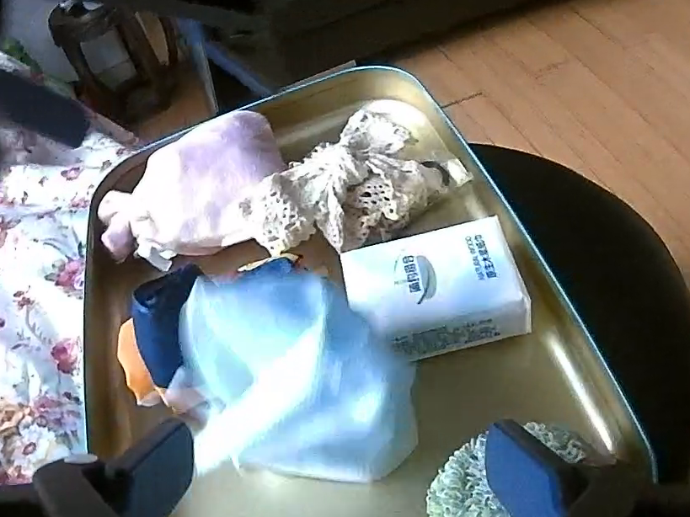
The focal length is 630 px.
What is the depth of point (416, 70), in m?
0.984
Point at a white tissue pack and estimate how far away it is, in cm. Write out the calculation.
Location: (446, 290)
Opposite edges: (422, 233), (451, 351)
Size in pixels = √((451 - 422)² + (351 - 233)²) = 122 px
True size ≈ 5.2 cm
Depth = focal length · true size / size in pixels = 630 · 5.2 / 122 = 26.9 cm
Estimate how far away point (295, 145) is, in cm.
35.9
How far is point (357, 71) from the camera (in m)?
0.346
